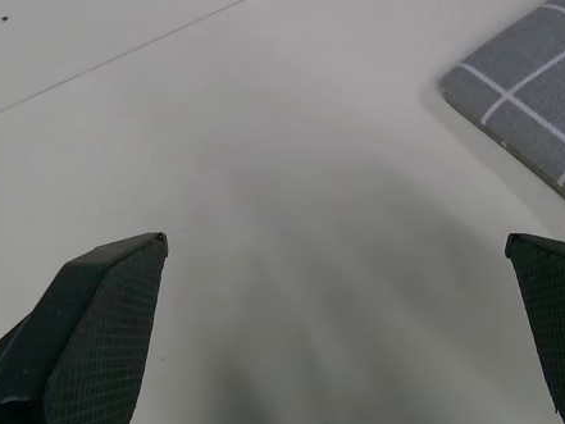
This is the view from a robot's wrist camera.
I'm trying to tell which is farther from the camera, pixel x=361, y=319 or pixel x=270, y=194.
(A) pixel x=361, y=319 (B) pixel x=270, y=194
(B)
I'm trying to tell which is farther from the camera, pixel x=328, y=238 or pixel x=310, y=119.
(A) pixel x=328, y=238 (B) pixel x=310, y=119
(B)
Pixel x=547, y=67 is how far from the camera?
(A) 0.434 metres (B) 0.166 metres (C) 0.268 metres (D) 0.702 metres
(B)
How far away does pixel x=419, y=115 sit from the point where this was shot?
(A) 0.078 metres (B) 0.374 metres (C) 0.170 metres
(C)
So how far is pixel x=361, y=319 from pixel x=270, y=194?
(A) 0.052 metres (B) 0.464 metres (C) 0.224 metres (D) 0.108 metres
(A)
